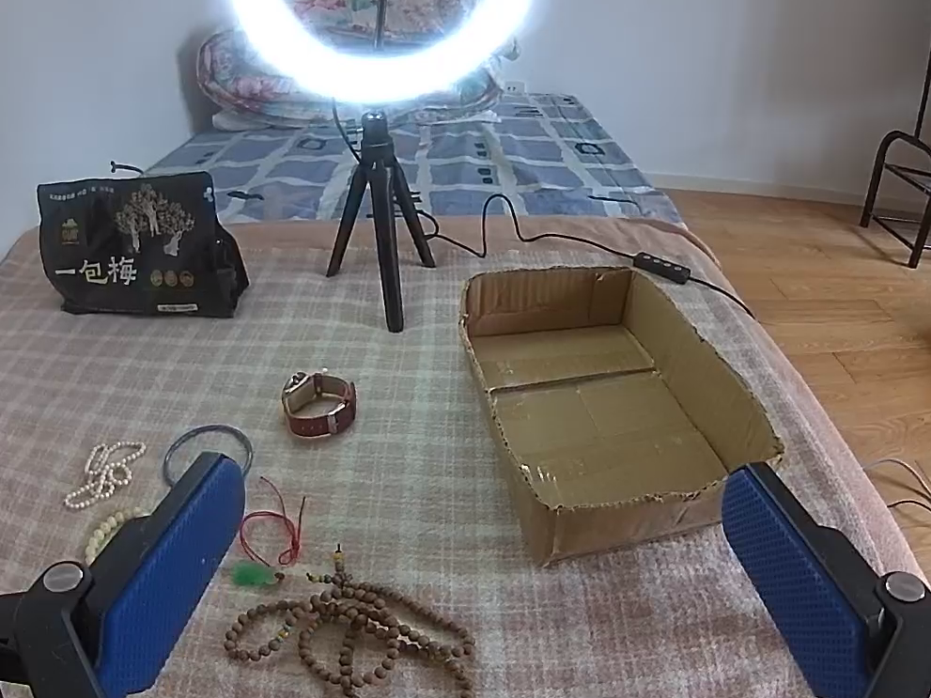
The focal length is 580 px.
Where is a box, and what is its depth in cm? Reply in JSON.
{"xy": [622, 423], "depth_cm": 42.8}
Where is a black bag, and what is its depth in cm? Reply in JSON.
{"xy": [142, 244], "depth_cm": 52.4}
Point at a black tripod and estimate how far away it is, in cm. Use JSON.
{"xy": [377, 173], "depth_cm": 54.2}
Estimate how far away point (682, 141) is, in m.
1.856
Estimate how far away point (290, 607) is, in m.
0.285
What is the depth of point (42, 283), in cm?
59.4
